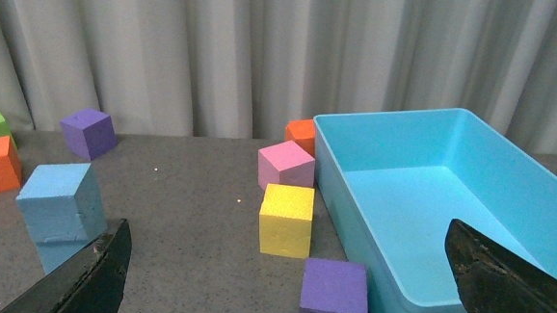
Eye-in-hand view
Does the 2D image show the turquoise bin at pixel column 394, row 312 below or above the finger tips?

Below.

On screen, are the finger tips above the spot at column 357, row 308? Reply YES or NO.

YES.

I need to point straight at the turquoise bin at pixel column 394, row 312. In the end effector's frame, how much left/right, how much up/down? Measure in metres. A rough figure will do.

0.11 to the right and 0.21 down

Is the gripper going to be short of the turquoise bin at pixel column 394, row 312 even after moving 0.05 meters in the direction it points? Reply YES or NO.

YES.

